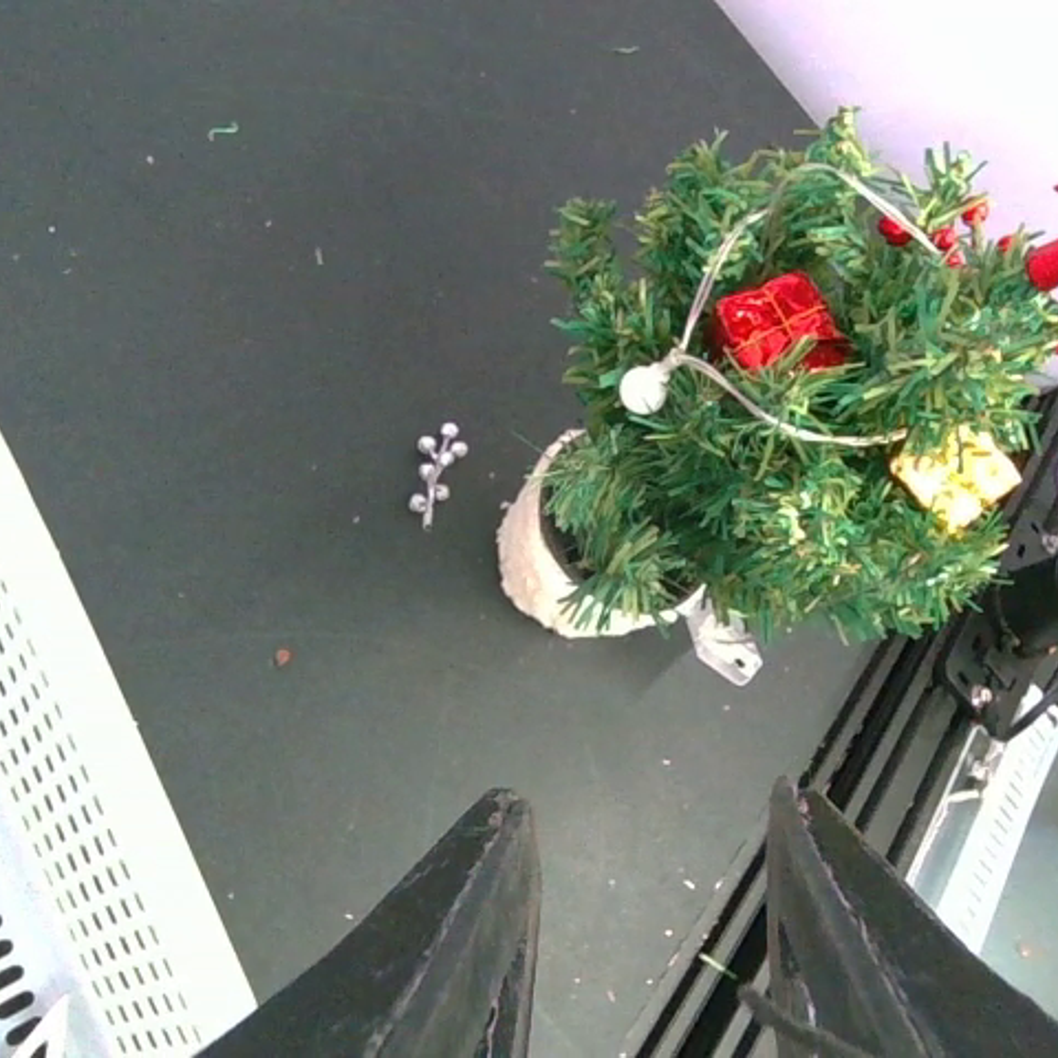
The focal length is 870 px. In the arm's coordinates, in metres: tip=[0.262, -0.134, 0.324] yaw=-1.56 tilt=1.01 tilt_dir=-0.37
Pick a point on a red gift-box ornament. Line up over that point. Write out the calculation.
Red gift-box ornament: at (761, 325)
Where the gripper would land: (259, 920)
Offset right in the image ≈ 0.087 m
Offset up in the image ≈ 0.170 m
Image right, in the arm's axes = (cos(yaw), sin(yaw)) = (cos(-1.56), sin(-1.56)) = (0.011, -1.000)
Image up, in the arm's axes = (-sin(yaw), cos(yaw)) = (1.000, 0.011)
Move = offset right × image right + offset up × image up = 0.087 × (0.011, -1.000) + 0.170 × (1.000, 0.011) = (0.171, -0.085) m
New position = tip + move = (0.262, -0.134) + (0.171, -0.085) = (0.433, -0.219) m
Distance to move = √(0.171² + (-0.085)²) = 0.191 m
Lined up to begin with (within 0.02 m)? 0.191 ≥ 0.02, so no
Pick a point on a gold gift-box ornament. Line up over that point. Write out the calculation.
Gold gift-box ornament: at (955, 483)
Where the gripper would land: (259, 920)
Offset right in the image ≈ 0.159 m
Offset up in the image ≈ 0.130 m
Image right, in the arm's axes = (cos(yaw), sin(yaw)) = (cos(-1.56), sin(-1.56)) = (0.011, -1.000)
Image up, in the arm's axes = (-sin(yaw), cos(yaw)) = (1.000, 0.011)
Move = offset right × image right + offset up × image up = 0.159 × (0.011, -1.000) + 0.130 × (1.000, 0.011) = (0.132, -0.158) m
New position = tip + move = (0.262, -0.134) + (0.132, -0.158) = (0.394, -0.292) m
Distance to move = √(0.132² + (-0.158)²) = 0.206 m
Lined up to begin with (within 0.02 m)? 0.206 ≥ 0.02, so no
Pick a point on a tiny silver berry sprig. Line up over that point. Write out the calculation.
Tiny silver berry sprig: at (441, 452)
Where the gripper would land: (259, 920)
Offset right in the image ≈ 0.043 m
Offset up in the image ≈ 0.223 m
Image right, in the arm's axes = (cos(yaw), sin(yaw)) = (cos(-1.56), sin(-1.56)) = (0.011, -1.000)
Image up, in the arm's axes = (-sin(yaw), cos(yaw)) = (1.000, 0.011)
Move = offset right × image right + offset up × image up = 0.043 × (0.011, -1.000) + 0.223 × (1.000, 0.011) = (0.223, -0.041) m
New position = tip + move = (0.262, -0.134) + (0.223, -0.041) = (0.485, -0.175) m
Distance to move = √(0.223² + (-0.041)²) = 0.227 m
Lined up to begin with (within 0.02 m)? 0.227 ≥ 0.02, so no
